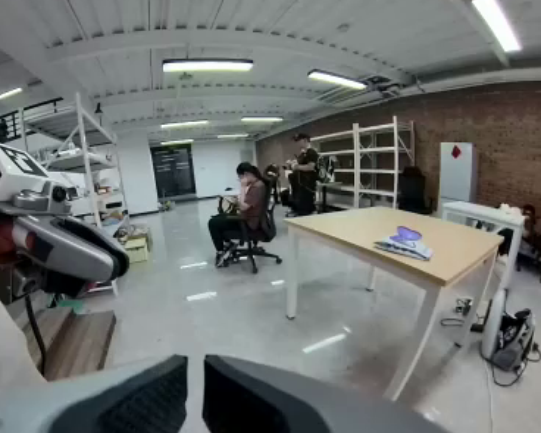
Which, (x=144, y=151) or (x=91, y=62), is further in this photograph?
(x=144, y=151)

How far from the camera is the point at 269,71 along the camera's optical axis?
4035 mm

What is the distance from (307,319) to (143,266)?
2217mm

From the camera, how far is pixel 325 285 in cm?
225.4

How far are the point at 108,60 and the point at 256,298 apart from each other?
369.6cm

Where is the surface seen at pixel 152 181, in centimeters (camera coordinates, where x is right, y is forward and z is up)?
(-298.2, 514.8, 99.7)

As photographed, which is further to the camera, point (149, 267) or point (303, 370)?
point (149, 267)

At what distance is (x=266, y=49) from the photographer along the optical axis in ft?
9.294

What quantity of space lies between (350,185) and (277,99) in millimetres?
2833

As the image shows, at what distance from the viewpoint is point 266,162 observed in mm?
6308

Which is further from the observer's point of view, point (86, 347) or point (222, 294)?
point (222, 294)

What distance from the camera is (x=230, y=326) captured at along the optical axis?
1.573 meters

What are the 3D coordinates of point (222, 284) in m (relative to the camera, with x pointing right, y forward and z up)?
(-0.484, 2.243, -0.719)

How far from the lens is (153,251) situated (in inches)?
124.57

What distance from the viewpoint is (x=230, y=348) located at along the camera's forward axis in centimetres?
134.2

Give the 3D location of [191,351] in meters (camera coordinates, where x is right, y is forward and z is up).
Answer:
(-0.488, 1.267, -0.927)

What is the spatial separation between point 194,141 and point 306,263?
4.417 m

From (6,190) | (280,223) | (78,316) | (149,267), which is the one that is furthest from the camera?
(280,223)

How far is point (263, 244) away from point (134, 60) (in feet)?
11.392

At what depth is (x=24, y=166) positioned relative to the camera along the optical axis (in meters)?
0.135

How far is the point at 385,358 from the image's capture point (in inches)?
51.46

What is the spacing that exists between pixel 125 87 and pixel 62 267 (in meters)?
4.685

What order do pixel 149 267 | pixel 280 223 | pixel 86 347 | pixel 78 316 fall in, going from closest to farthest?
pixel 86 347
pixel 78 316
pixel 149 267
pixel 280 223
